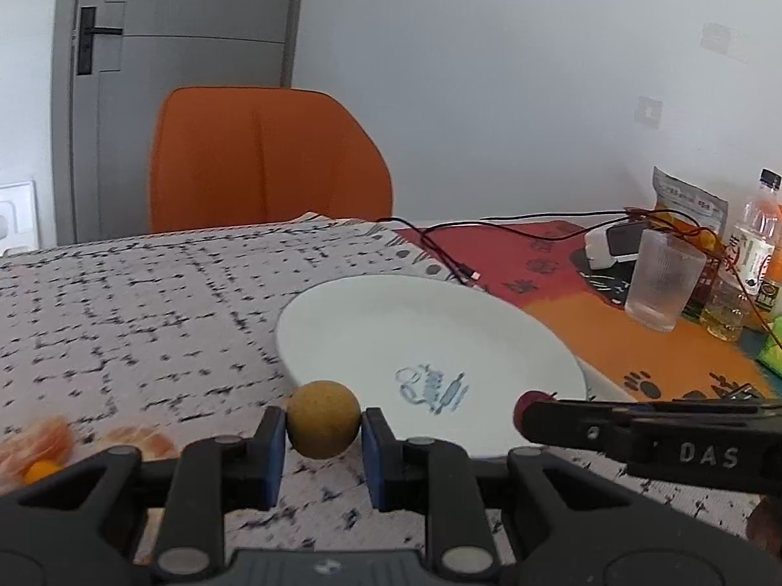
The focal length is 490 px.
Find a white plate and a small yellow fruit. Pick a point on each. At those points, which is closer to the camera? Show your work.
White plate: at (445, 356), depth ≈ 35.3 cm
Small yellow fruit: at (322, 408), depth ≈ 14.0 cm
Comparison: 14.0 < 35.3
Closer to the camera: small yellow fruit
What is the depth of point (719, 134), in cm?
56.7
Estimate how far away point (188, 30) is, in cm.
143.1
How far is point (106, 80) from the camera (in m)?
1.371
